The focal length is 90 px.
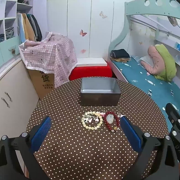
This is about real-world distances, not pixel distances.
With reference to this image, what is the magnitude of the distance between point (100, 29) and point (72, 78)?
3.365 feet

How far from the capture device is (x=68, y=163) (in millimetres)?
164

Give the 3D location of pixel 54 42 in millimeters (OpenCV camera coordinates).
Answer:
(-404, -554, 819)

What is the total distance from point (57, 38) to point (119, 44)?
45.24 inches

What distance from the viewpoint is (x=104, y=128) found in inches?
10.10

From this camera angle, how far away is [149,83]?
0.969m

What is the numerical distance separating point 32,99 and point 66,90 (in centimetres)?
91.5

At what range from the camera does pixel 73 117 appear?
0.284 m

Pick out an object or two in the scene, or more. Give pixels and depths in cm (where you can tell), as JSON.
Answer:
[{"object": "pink checked cloth", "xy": [48, 58], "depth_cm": 75.8}, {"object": "dark red bead bracelet", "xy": [112, 122]}, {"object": "cream bead bracelet", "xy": [92, 120]}, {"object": "red stool", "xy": [91, 72], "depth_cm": 142.6}, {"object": "round polka-dot table", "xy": [72, 145], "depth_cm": 20.8}, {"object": "empty grey metal box", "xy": [100, 93], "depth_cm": 28.3}]

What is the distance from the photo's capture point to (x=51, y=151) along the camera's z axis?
0.185 metres

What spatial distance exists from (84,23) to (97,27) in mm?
245

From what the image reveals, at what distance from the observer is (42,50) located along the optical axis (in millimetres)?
712

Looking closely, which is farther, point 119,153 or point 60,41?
point 60,41

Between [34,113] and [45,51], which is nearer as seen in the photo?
[34,113]

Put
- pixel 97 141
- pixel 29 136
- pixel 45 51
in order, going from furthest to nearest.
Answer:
pixel 45 51 > pixel 97 141 > pixel 29 136

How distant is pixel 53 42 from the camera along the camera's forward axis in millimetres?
838

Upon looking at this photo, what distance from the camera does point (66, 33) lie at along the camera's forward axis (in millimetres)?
1234

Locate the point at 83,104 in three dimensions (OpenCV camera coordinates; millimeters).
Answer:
(-26, 55, 319)
